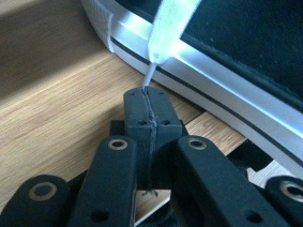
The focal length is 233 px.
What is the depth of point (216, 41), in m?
0.11
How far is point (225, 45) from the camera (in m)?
0.11
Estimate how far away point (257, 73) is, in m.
0.10
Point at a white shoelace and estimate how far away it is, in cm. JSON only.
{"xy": [174, 16], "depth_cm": 10.4}
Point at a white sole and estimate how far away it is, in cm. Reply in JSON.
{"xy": [228, 94], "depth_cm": 10.1}
